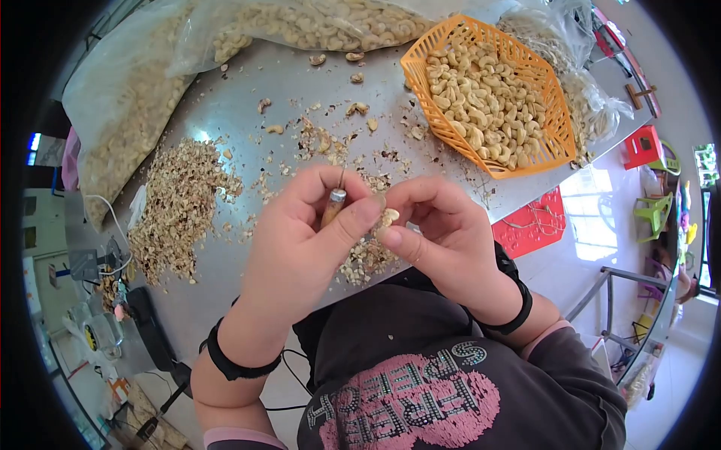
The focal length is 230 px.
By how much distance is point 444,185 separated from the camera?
0.137 meters

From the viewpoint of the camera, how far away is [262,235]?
4.93 inches

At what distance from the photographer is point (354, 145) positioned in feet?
0.828

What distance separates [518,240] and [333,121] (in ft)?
1.620

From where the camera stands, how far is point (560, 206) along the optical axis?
489 millimetres

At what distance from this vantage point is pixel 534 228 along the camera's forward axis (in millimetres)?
491

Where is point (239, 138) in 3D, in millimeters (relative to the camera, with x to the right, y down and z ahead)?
(-177, -131, 244)

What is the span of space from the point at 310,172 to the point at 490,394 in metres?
0.219

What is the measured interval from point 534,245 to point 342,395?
0.562m

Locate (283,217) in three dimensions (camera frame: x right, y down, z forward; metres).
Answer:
(-0.053, -0.012, 0.127)

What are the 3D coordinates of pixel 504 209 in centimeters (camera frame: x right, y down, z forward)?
(16.9, -3.7, 26.6)

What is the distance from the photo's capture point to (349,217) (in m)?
0.133

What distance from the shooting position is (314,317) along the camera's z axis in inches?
14.69

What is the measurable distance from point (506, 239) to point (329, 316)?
0.434 m

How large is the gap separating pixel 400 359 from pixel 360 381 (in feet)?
0.163

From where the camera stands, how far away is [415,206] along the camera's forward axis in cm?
17.4

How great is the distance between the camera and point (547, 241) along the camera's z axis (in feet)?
1.645
